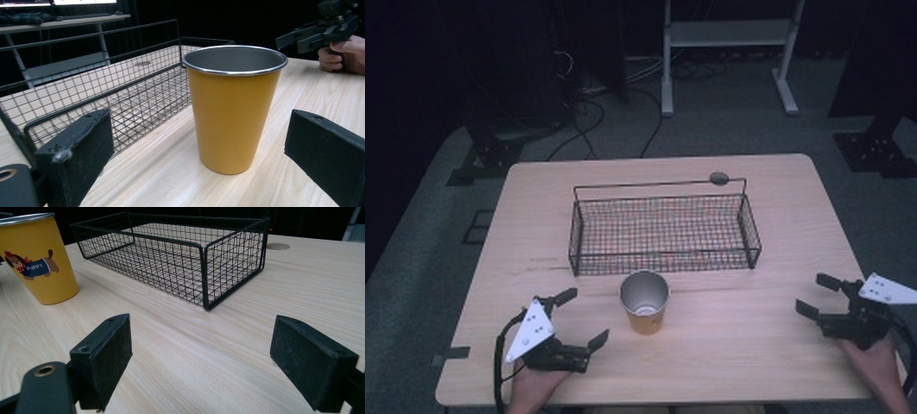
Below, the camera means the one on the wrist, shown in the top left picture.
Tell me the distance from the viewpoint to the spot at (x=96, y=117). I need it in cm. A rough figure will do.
~8 centimetres.

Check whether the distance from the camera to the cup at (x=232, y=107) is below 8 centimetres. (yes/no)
No.

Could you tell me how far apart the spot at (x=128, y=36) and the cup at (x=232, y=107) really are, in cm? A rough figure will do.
~265 centimetres.

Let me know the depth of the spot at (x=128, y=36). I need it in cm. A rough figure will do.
~251 centimetres.

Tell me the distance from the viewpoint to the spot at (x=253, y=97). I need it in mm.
~135 millimetres.

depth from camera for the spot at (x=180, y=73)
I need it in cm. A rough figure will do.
~46 centimetres.

